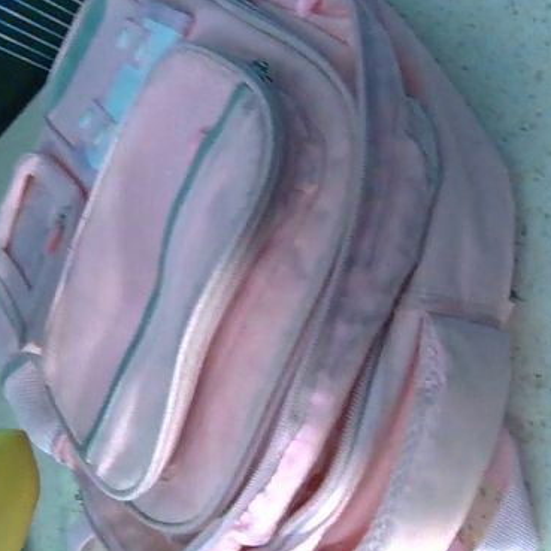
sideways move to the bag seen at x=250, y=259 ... 2.1 cm left
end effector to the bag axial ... 13.9 cm
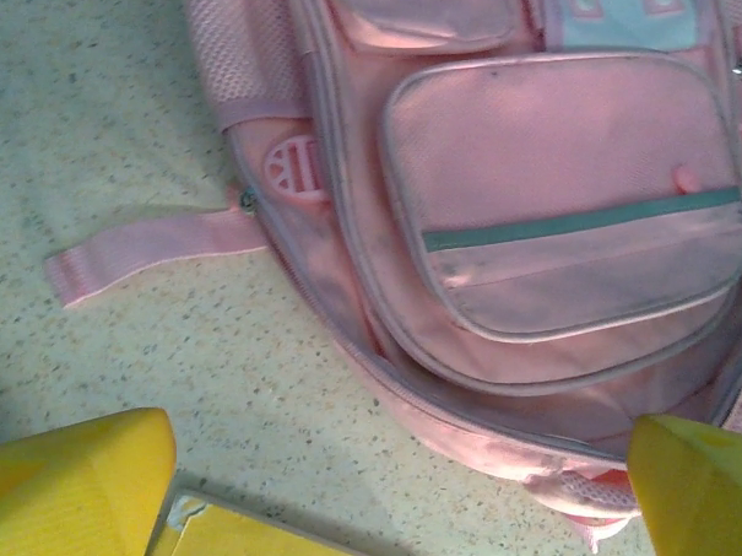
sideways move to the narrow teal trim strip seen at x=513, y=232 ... 5.6 cm right
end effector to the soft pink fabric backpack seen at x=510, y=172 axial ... 17.1 cm
